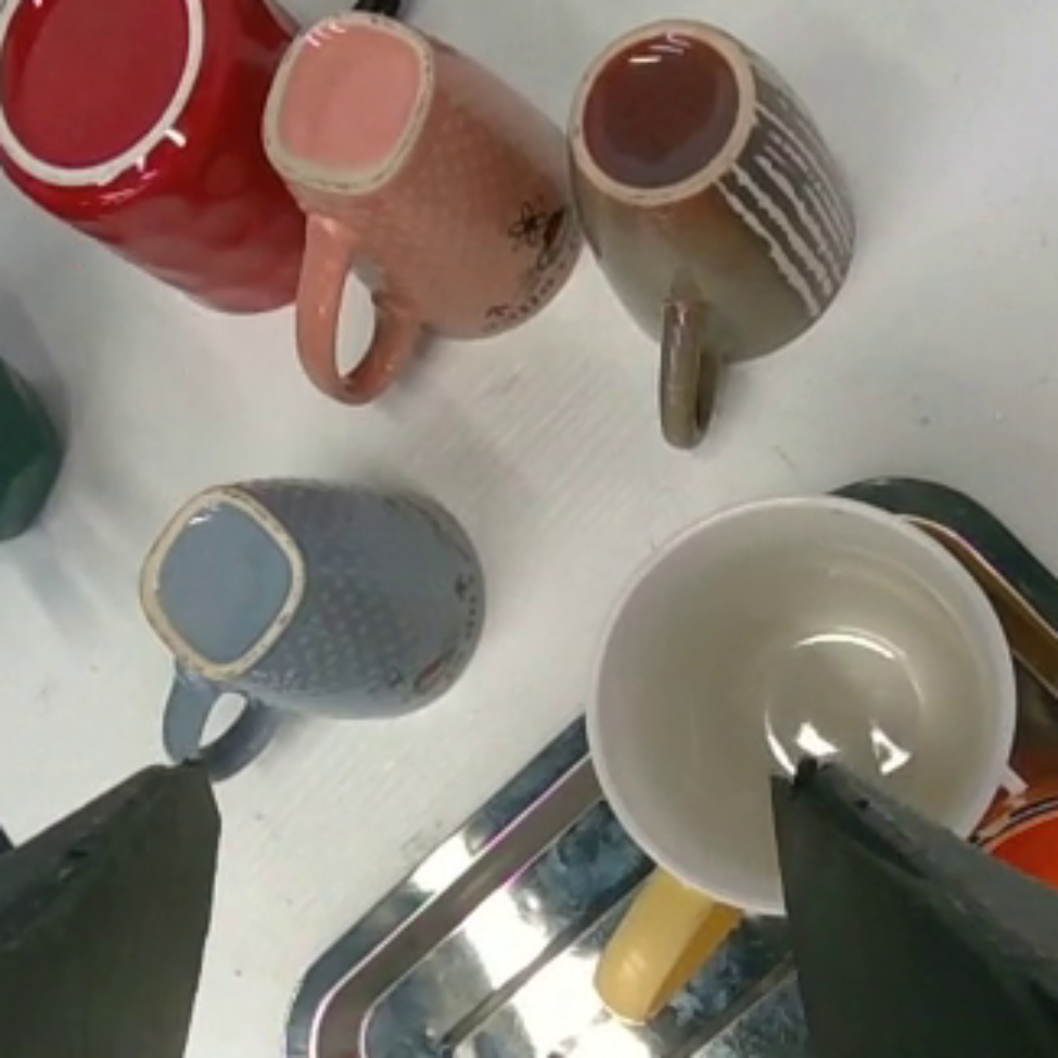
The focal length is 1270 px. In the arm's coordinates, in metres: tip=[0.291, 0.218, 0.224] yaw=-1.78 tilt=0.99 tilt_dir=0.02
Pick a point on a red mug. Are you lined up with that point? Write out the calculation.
Red mug: pixel (128, 66)
Spot straight below the gripper: (699, 766)
Offset right in the picture ≈ -0.145 m
Offset up in the picture ≈ 0.179 m
Picture right, in the arm's axes = (cos(yaw), sin(yaw)) = (cos(-1.78), sin(-1.78)) = (-0.208, -0.978)
Picture up, in the arm's axes = (-sin(yaw), cos(yaw)) = (0.978, -0.208)
Move = offset right · picture right + offset up · picture up = -0.145 · (-0.208, -0.978) + 0.179 · (0.978, -0.208) = (0.205, 0.105) m
New position = tip + move = (0.291, 0.218) + (0.205, 0.105) = (0.496, 0.323) m
Distance to move = √(0.205² + 0.105²) = 0.230 m
Lined up (within 0.02 m)? 0.230 ≥ 0.02, so no
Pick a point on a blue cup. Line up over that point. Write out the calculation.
Blue cup: pixel (310, 597)
Spot straight below the gripper: (699, 766)
Offset right in the picture ≈ -0.092 m
Offset up in the picture ≈ 0.039 m
Picture right, in the arm's axes = (cos(yaw), sin(yaw)) = (cos(-1.78), sin(-1.78)) = (-0.208, -0.978)
Picture up, in the arm's axes = (-sin(yaw), cos(yaw)) = (0.978, -0.208)
Move = offset right · picture right + offset up · picture up = -0.092 · (-0.208, -0.978) + 0.039 · (0.978, -0.208) = (0.057, 0.082) m
New position = tip + move = (0.291, 0.218) + (0.057, 0.082) = (0.348, 0.300) m
Distance to move = √(0.057² + 0.082²) = 0.100 m
Lined up already (within 0.02 m)? 0.100 ≥ 0.02, so no
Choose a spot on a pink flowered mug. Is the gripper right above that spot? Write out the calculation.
Pink flowered mug: pixel (424, 174)
Spot straight below the gripper: (699, 766)
Offset right in the picture ≈ -0.065 m
Offset up in the picture ≈ 0.139 m
Picture right, in the arm's axes = (cos(yaw), sin(yaw)) = (cos(-1.78), sin(-1.78)) = (-0.208, -0.978)
Picture up, in the arm's axes = (-sin(yaw), cos(yaw)) = (0.978, -0.208)
Move = offset right · picture right + offset up · picture up = -0.065 · (-0.208, -0.978) + 0.139 · (0.978, -0.208) = (0.149, 0.035) m
New position = tip + move = (0.291, 0.218) + (0.149, 0.035) = (0.440, 0.253) m
Distance to move = √(0.149² + 0.035²) = 0.153 m
Lined up (within 0.02 m)? 0.153 ≥ 0.02, so no
